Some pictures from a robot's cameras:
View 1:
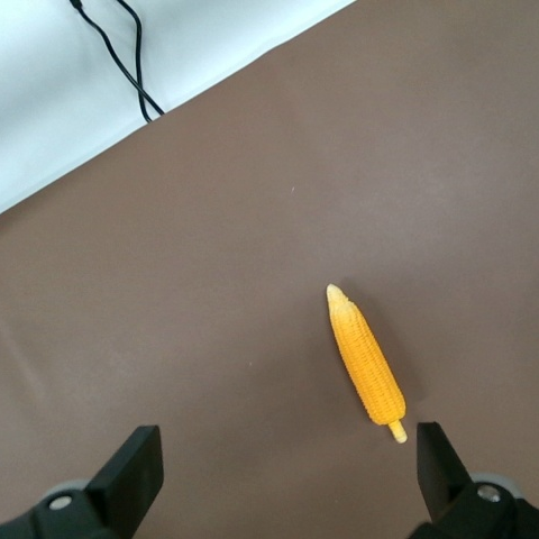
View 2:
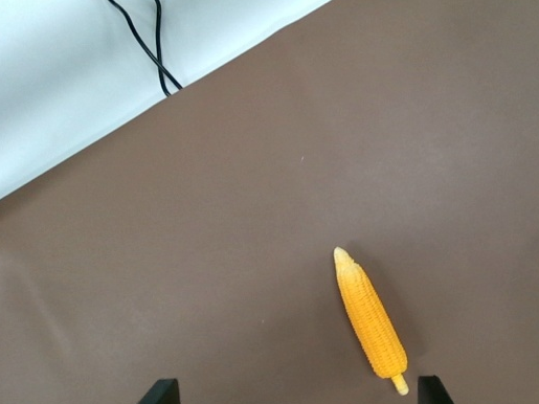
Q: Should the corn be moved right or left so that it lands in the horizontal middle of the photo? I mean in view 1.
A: left
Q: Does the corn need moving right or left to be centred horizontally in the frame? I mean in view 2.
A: left
